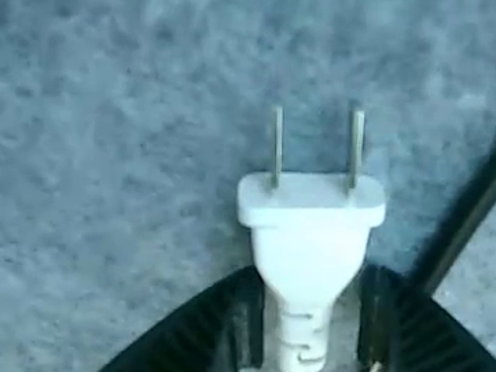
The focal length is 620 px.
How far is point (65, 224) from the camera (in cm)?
11.6
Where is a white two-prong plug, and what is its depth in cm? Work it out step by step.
Pixel: (311, 239)
Edges: (252, 252), (384, 216)
Apparent size = √((384 − 252)² + (252 − 216)²) = 137 px
Actual size ≈ 2.3 cm
Distance = focal length × actual size / apparent size = 620 × 2.3 / 137 = 10.4 cm
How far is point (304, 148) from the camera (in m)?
0.108
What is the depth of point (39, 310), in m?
0.125
